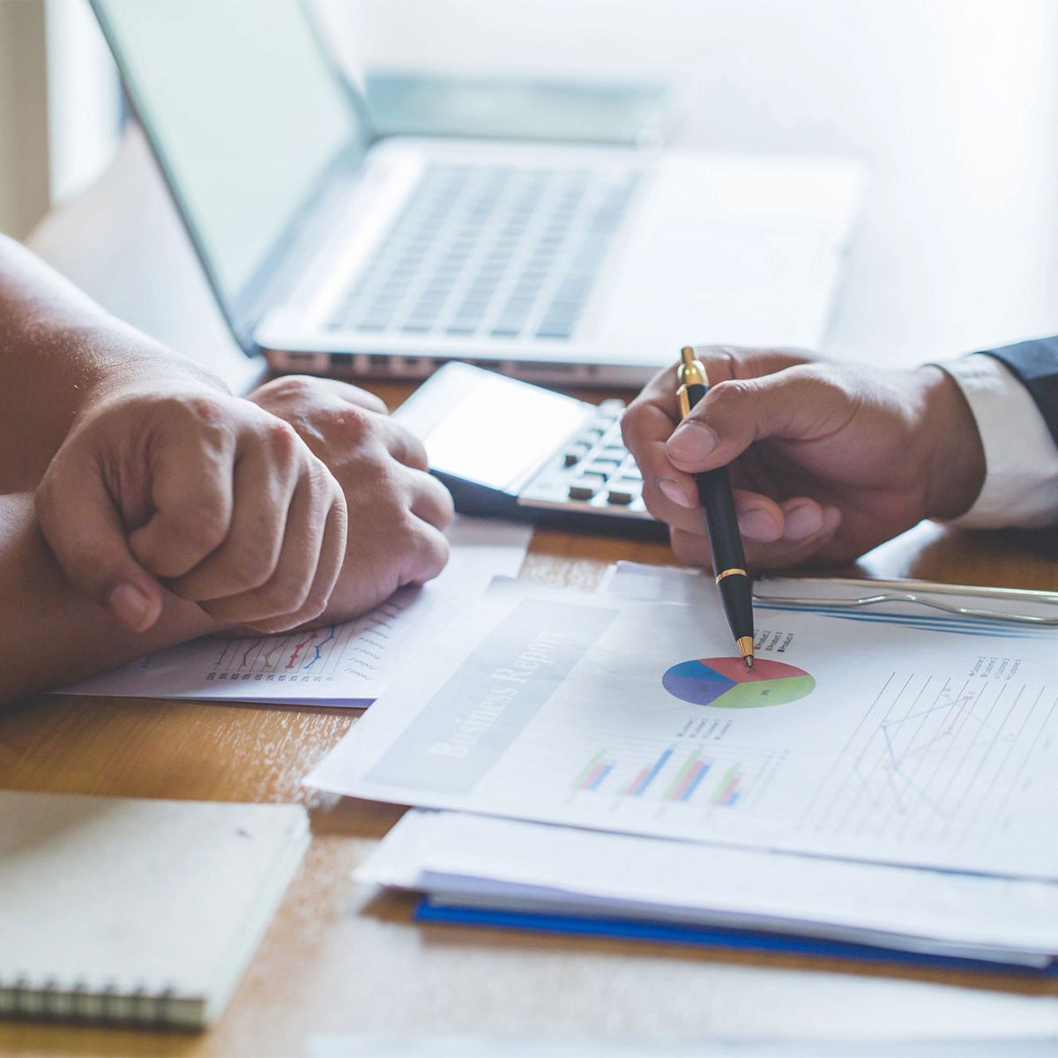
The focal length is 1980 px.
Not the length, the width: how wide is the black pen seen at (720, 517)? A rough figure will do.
1 cm
